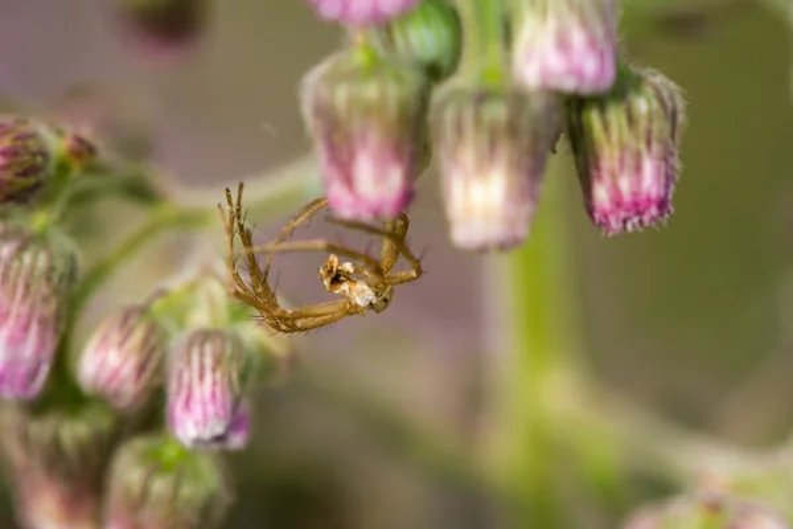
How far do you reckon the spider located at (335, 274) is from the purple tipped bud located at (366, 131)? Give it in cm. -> 2.0 cm.
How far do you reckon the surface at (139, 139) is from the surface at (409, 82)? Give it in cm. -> 5.0 cm.
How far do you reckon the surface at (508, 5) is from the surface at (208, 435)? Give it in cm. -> 2.6 cm.
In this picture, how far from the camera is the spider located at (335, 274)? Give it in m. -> 0.121 m.
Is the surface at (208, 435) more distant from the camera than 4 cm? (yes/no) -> Yes.
